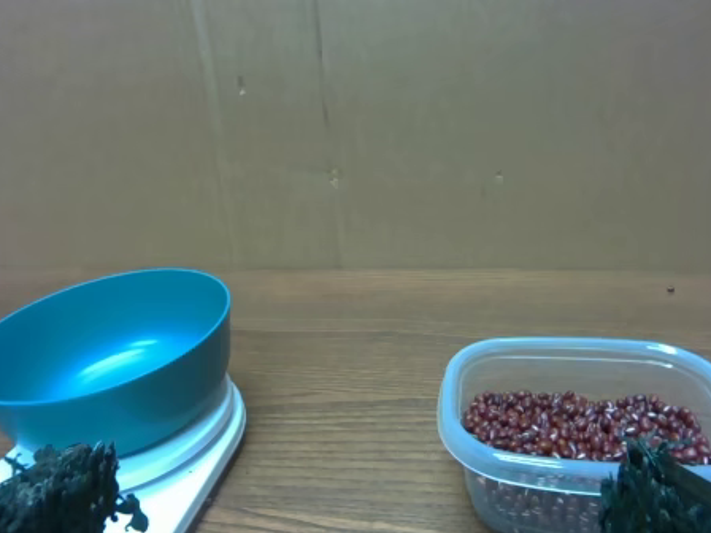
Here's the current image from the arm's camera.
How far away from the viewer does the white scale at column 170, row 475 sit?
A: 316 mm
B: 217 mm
A
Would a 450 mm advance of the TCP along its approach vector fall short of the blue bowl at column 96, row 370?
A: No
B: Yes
A
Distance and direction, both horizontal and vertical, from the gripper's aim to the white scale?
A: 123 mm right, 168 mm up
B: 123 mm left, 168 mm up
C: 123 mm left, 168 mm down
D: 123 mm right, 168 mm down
C
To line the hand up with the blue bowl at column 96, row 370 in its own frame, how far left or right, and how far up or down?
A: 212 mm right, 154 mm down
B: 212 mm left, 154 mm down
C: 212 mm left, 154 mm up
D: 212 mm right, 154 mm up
B
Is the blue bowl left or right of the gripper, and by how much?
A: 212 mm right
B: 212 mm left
B
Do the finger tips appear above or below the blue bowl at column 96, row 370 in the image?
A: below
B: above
A
